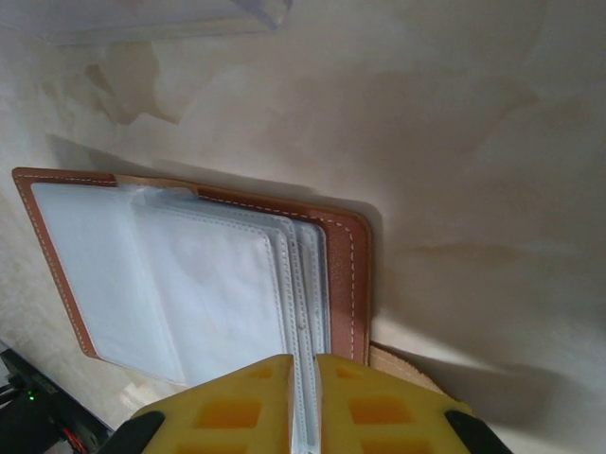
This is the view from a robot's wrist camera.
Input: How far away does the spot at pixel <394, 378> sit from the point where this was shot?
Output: around 3.0 in
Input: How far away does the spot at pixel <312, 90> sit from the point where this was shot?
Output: around 3.4 in
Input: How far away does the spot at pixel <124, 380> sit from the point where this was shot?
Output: around 9.7 in
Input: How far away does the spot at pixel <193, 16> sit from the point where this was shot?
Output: around 3.7 in
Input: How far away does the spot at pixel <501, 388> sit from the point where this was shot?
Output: around 3.6 in
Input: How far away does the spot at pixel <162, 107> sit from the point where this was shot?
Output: around 4.6 in
